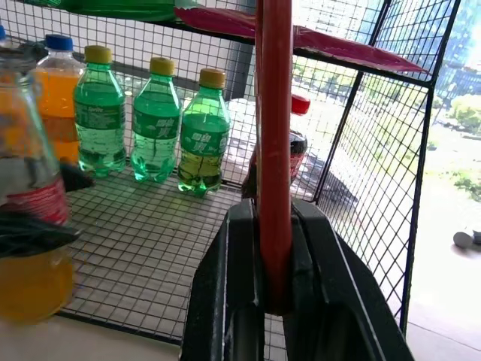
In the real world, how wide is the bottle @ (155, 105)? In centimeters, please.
roughly 5.4 cm

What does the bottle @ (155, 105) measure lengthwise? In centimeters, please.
14.8 cm end to end.

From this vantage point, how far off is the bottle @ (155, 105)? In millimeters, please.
Its depth is about 347 mm.

